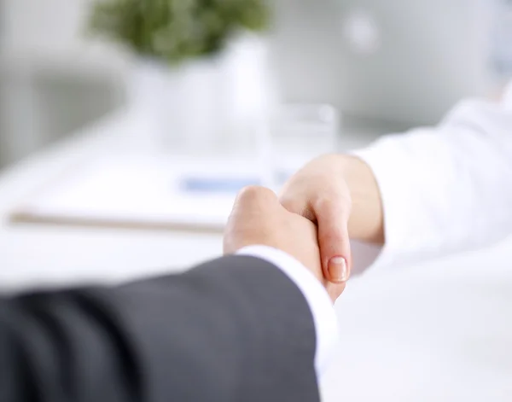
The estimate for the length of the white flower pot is 0.6 feet.
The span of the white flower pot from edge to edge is 0.4 feet.
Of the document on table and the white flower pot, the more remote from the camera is the white flower pot.
